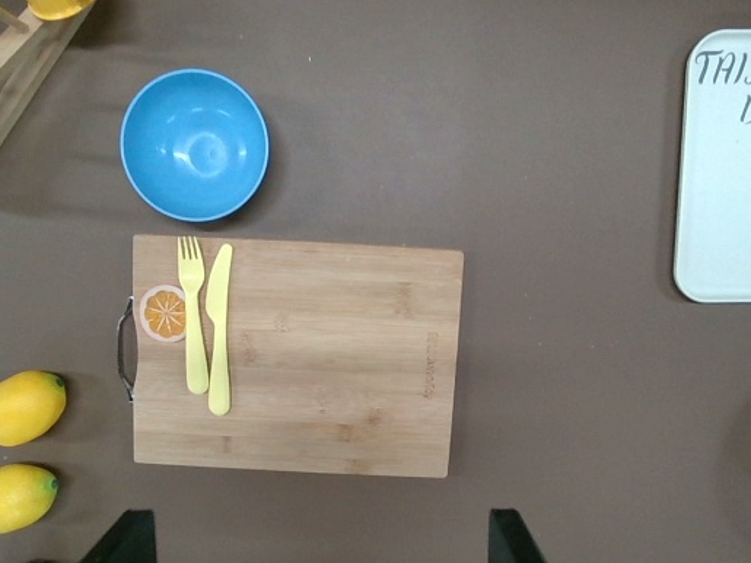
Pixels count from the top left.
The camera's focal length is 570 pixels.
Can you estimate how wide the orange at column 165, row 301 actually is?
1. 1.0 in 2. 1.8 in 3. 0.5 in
2

